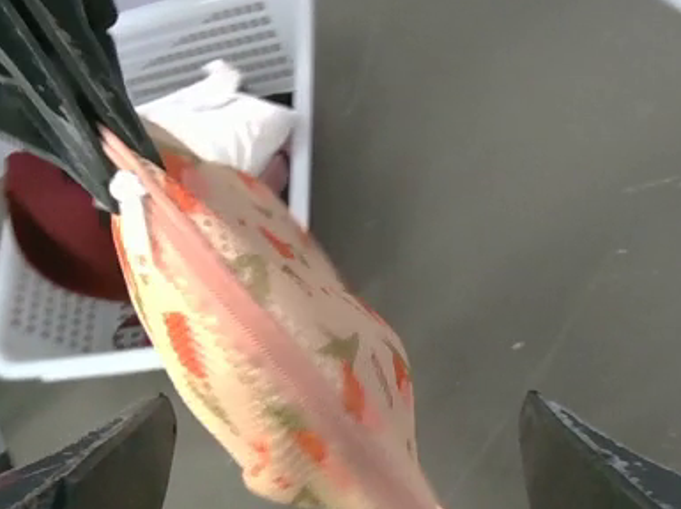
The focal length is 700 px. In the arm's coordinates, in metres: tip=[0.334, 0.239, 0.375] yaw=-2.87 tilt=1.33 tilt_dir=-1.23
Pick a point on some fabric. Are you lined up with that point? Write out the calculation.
Fabric: pixel (290, 372)
Going straight down, the gripper lands at: (400, 471)
Error right in the picture ≈ -0.018 m
Error up in the picture ≈ 0.016 m
Picture right, in the arm's axes = (cos(yaw), sin(yaw)) = (cos(-2.87), sin(-2.87)) = (-0.963, -0.268)
Picture up, in the arm's axes = (-sin(yaw), cos(yaw)) = (0.268, -0.963)
Move = error right × picture right + error up × picture up = -0.018 × (-0.963, -0.268) + 0.016 × (0.268, -0.963) = (0.022, -0.011) m
Target = tip + move = (0.334, 0.239) + (0.022, -0.011) = (0.356, 0.228) m
Length of the move = √(0.022² + (-0.011)²) = 0.025 m
Lined up (within 0.02 m)? 0.025 ≥ 0.02, so no
